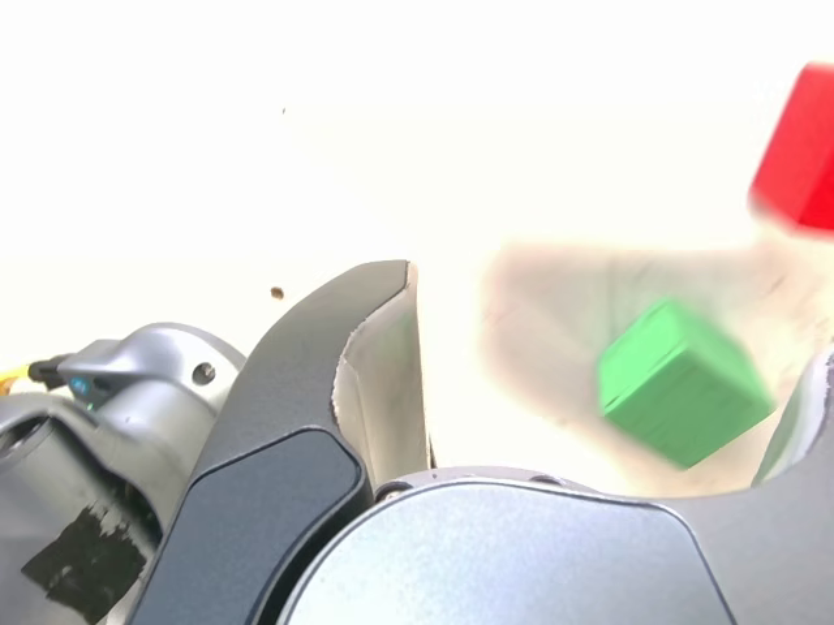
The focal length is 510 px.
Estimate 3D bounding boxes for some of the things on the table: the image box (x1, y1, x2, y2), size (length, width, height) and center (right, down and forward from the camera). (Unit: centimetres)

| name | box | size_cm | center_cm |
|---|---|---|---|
| green cube | [598, 299, 774, 467] | [4.1, 4.1, 4.1] | [9.9, 2.3, 19.4] |

